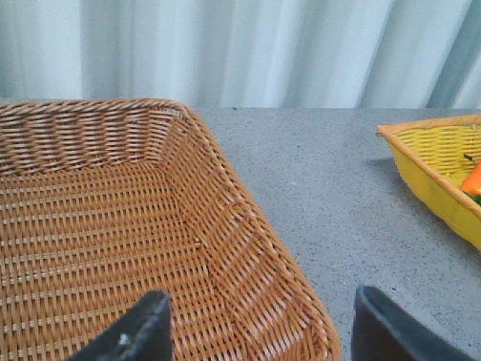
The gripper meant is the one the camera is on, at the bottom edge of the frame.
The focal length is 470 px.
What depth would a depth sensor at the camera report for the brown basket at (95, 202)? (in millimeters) 411 millimetres
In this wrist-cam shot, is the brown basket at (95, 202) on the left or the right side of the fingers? left
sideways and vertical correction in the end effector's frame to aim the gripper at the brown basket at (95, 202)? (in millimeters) left 139 millimetres, then down 66 millimetres
